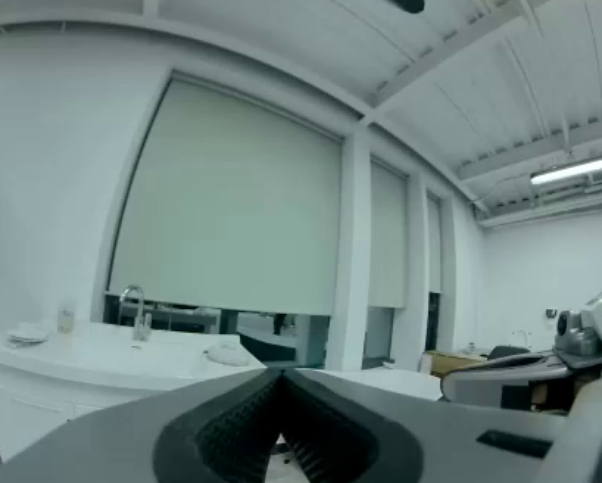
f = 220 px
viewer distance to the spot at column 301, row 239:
160.6 cm.
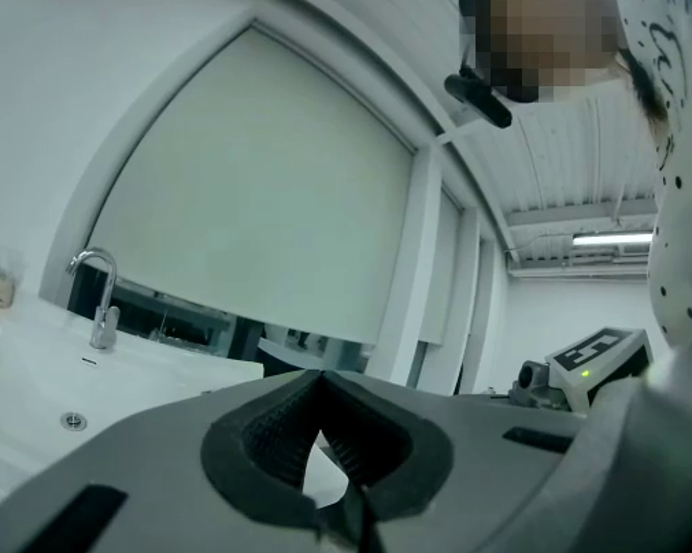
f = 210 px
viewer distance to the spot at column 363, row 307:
119.7 cm.
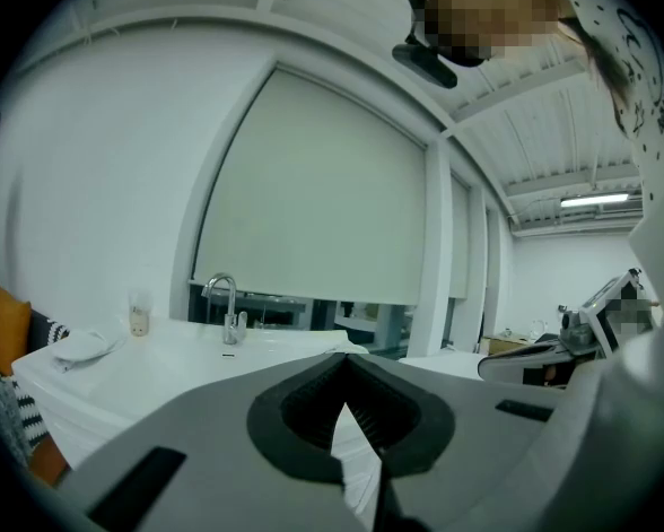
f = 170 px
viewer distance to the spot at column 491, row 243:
212.0 cm.
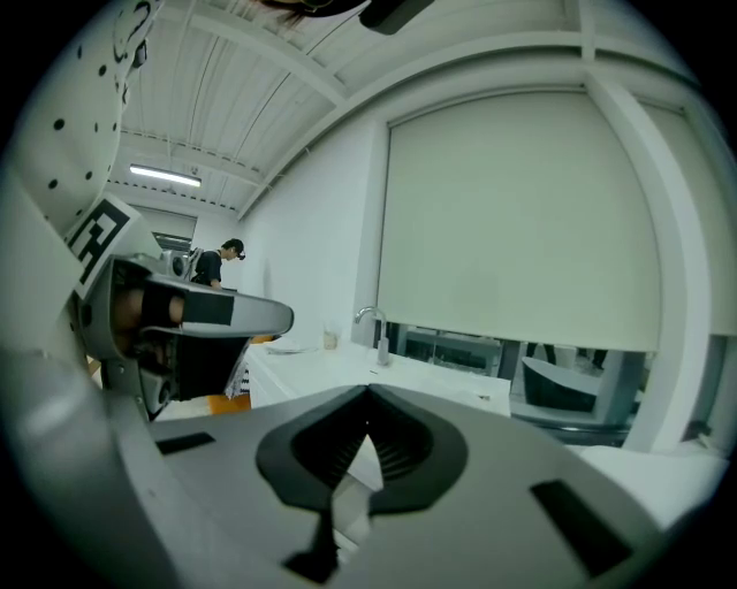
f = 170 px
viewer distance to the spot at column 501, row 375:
65.0 cm.
